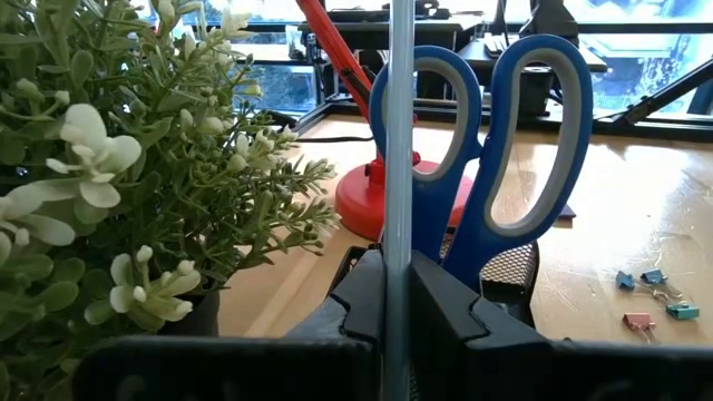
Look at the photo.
Is the spot at pixel (296, 304) further back in the scene than the spot at pixel (130, 100)? -> yes
Let me know the depth of the spot at pixel (636, 147). -> 20.7 inches, roughly.
Quick one: depth of the spot at pixel (338, 149)? -> The depth is 20.8 inches.
Quick one: depth of the spot at pixel (129, 273)? -> Approximately 3.1 inches.
Answer this for the image: the spot at pixel (371, 305) closer to the camera than the spot at pixel (430, 58)? -> yes
